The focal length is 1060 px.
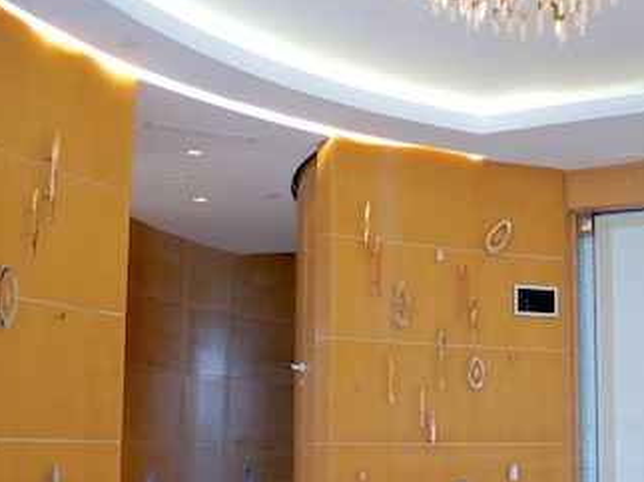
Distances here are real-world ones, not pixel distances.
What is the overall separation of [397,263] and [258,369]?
20.4 ft

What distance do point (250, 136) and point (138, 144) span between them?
1161mm

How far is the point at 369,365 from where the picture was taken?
10.2 m

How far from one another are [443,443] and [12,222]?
16.3 feet

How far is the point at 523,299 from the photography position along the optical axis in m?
11.2

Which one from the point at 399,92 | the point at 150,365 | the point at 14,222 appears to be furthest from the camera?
the point at 150,365

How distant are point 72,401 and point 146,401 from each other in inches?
249

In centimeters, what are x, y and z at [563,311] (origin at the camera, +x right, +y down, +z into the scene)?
(260, 76, 1134)

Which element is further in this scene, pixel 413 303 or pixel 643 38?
pixel 413 303

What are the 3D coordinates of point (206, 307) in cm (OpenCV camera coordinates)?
(-168, 98, 1552)

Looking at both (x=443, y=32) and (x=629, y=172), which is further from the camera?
(x=629, y=172)

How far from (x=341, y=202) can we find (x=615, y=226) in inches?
130

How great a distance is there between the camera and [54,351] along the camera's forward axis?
775cm

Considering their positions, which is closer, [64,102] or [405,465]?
[64,102]

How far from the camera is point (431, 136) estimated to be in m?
10.4

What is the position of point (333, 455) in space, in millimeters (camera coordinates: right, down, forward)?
(112, 2010, 9884)

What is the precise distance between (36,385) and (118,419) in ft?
3.07

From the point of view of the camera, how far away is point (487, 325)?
1094 centimetres

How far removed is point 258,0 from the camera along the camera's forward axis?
8.24 metres

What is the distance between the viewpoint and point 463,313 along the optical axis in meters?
10.8

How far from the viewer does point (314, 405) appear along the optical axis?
10170 millimetres

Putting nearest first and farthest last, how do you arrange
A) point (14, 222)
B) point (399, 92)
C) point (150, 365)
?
point (14, 222) < point (399, 92) < point (150, 365)

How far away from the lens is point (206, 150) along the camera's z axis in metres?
10.9
